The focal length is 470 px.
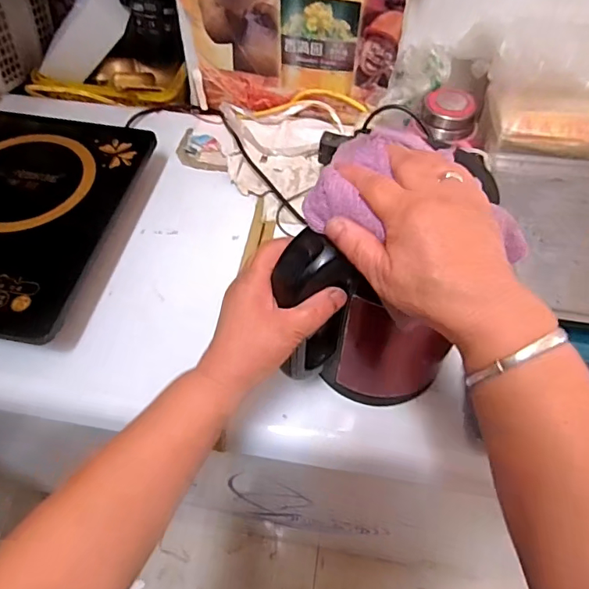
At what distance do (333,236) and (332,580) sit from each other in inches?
44.23

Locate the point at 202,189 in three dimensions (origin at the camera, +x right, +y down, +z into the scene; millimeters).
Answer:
(-137, -157, 697)

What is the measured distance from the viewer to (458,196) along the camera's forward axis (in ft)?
0.956

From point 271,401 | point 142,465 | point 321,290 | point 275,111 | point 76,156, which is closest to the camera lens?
point 142,465

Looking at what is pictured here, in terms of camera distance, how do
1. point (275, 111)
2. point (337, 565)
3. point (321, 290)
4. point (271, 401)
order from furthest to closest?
point (337, 565) → point (275, 111) → point (271, 401) → point (321, 290)

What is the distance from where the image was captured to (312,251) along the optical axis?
312 mm

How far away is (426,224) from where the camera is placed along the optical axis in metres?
0.271

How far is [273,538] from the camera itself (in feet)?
4.033

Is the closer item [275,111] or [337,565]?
[275,111]

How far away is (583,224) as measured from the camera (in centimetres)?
52.7

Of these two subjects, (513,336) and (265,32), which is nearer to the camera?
(513,336)

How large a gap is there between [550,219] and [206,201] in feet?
1.461

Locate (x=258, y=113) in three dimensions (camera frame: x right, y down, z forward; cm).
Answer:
(-6.2, -31.2, 80.6)

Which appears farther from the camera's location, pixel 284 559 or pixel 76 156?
pixel 284 559

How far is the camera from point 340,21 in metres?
0.673

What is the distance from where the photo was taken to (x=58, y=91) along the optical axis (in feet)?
2.628

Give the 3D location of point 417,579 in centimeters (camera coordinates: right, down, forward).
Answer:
(27.6, 64.0, 106.5)

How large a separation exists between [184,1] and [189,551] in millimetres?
1201

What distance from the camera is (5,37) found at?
2.566ft

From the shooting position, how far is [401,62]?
703mm

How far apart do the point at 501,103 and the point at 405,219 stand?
41.9 centimetres

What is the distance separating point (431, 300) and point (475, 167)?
0.539 feet

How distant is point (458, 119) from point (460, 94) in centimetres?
4.0
